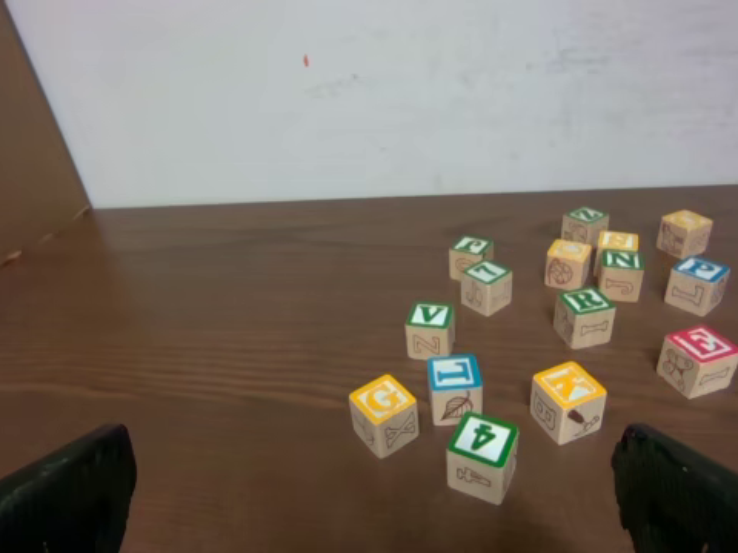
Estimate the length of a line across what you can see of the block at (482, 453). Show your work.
Actual size ≈ 4.1 cm
Opposite edges: (469, 494), (494, 418)
Apparent size = sqrt((494 - 469)^2 + (494 - 418)^2) = 80 px
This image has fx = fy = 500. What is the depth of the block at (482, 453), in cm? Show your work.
Depth = focal length * actual size / apparent size = 500 * 4.1 / 80 = 25.6 cm
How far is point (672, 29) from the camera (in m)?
0.487
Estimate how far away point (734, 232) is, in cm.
46.3
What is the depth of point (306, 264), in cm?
49.8
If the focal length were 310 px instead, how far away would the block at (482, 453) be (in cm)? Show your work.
Depth = focal length * actual size / apparent size = 310 * 4.1 / 80 = 15.9 cm
